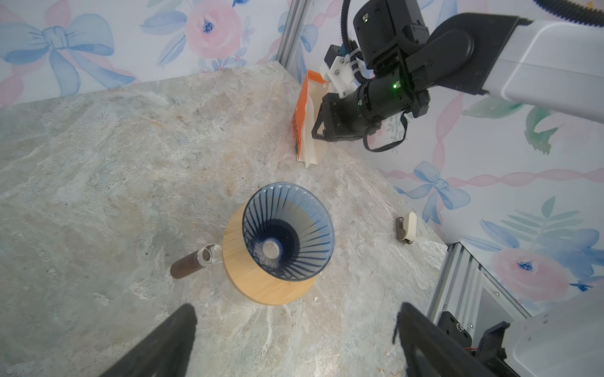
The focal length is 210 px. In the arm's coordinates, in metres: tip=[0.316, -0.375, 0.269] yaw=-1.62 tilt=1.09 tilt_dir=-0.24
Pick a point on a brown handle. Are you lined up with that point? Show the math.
Brown handle: at (185, 266)
Where the gripper would land, going straight down: (230, 335)
Offset right in the image ≈ -0.070 m
Offset up in the image ≈ 0.063 m
Image right, in the arm's axes = (cos(yaw), sin(yaw)) = (cos(-1.62), sin(-1.62)) = (-0.049, -0.999)
Image up, in the arm's axes = (-sin(yaw), cos(yaw)) = (0.999, -0.049)
Move = offset right × image right + offset up × image up = -0.070 × (-0.049, -0.999) + 0.063 × (0.999, -0.049) = (0.066, 0.067) m
New position = tip + move = (0.316, -0.375) + (0.066, 0.067) = (0.382, -0.308) m
Length of the move = √(0.066² + 0.067²) = 0.094 m
Lined up (within 0.02 m)? 0.094 ≥ 0.02, so no
